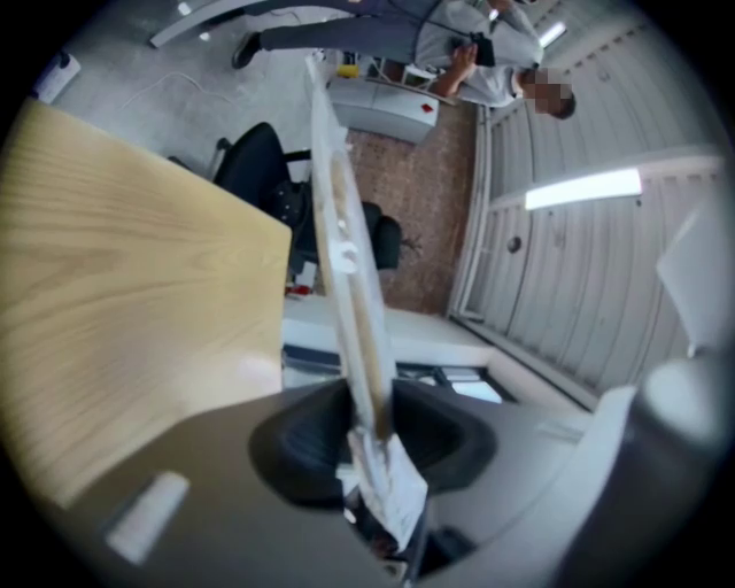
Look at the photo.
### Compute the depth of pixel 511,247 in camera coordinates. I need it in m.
I'd estimate 1.51 meters.

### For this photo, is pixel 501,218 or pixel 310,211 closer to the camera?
Pixel 310,211 is nearer.

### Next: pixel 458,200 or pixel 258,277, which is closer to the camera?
Closer: pixel 258,277

